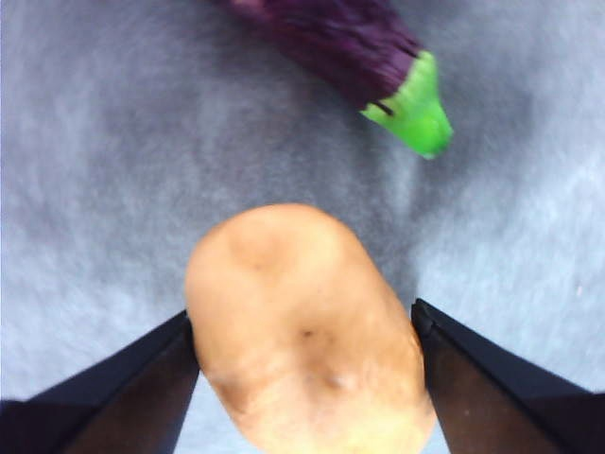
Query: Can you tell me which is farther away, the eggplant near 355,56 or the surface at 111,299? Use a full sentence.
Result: Looking at the eggplant near 355,56 and the surface at 111,299, the one further back is the surface at 111,299.
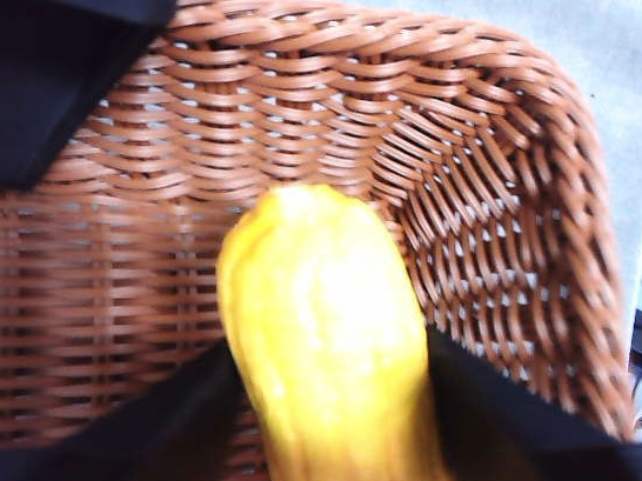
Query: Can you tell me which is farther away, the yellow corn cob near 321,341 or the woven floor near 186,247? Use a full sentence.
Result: Looking at the yellow corn cob near 321,341 and the woven floor near 186,247, the one further back is the woven floor.
